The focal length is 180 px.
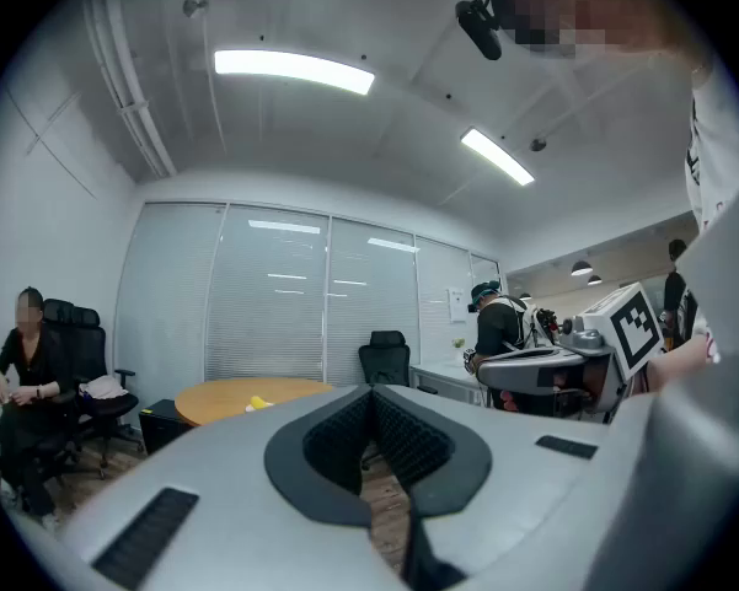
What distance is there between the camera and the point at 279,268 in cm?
160.4

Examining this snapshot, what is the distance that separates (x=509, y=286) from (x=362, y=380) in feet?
10.416

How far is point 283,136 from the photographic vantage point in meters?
1.838

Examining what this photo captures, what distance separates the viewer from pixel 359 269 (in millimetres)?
1895

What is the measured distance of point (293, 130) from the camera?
1864 millimetres

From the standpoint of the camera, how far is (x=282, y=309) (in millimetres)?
1555

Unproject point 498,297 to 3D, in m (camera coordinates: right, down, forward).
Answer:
(0.820, 0.015, 1.040)

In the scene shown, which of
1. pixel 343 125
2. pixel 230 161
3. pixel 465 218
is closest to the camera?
pixel 230 161

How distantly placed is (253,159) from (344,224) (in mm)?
1361

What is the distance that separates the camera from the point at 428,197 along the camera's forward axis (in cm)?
255.0

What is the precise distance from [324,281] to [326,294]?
12.3 cm

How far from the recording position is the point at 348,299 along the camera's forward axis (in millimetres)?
1796

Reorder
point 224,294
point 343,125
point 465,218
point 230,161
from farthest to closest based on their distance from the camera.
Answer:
point 465,218 → point 343,125 → point 230,161 → point 224,294

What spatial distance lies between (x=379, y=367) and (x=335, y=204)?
5.838ft

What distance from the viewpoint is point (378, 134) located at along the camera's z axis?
2031 mm

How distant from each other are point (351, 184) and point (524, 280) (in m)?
3.412

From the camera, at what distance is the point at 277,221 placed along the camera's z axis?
1.662 meters

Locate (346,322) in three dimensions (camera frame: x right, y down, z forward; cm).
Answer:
(-22.3, 25.8, 174.6)

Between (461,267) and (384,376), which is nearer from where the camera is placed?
(384,376)

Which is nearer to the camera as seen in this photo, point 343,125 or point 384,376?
point 384,376

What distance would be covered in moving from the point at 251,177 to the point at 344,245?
1.299 metres

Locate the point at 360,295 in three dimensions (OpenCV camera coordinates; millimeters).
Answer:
(-86, 0, 1851)

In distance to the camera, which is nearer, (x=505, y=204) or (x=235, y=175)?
(x=235, y=175)
